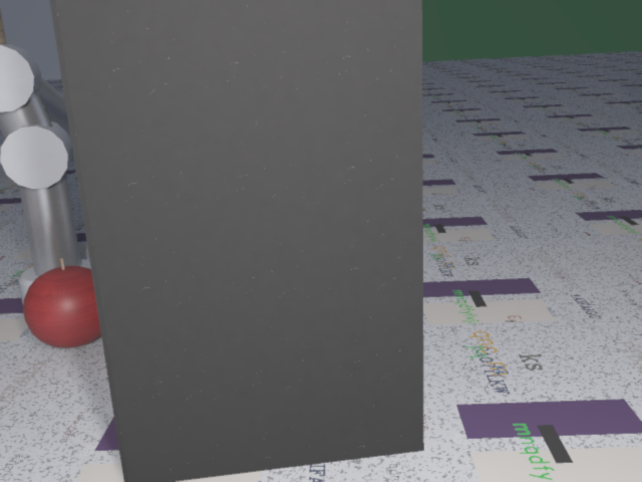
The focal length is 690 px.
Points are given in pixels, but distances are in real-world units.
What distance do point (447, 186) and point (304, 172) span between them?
2.722ft

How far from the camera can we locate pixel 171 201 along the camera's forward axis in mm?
388

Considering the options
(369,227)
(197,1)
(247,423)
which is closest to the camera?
(197,1)

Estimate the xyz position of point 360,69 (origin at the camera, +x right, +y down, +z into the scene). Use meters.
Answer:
(0.022, -0.094, 0.382)

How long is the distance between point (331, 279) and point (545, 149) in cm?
118.4

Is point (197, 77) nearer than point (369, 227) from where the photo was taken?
Yes

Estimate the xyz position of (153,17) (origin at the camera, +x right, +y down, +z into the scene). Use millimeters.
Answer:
(-87, -116, 360)

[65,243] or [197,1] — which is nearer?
[197,1]

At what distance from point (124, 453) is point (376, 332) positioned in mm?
173

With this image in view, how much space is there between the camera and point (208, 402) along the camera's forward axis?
16.81 inches

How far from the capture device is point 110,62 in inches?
14.29

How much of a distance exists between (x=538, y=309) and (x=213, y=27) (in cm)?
44.4

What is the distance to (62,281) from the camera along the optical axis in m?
0.610

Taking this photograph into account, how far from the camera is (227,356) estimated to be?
420mm

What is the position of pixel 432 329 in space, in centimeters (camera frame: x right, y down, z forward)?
(10.3, 8.2, 63.8)

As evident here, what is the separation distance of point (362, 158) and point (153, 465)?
0.759 ft

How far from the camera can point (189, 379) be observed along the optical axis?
42.1 centimetres

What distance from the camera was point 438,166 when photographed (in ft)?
4.457

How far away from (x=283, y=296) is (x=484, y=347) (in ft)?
0.831

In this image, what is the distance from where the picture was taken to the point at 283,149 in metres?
0.389

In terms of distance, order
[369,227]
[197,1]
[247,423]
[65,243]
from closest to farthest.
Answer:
[197,1] → [369,227] → [247,423] → [65,243]

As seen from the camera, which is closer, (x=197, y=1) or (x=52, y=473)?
(x=197, y=1)

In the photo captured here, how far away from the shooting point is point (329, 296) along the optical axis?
1.371ft
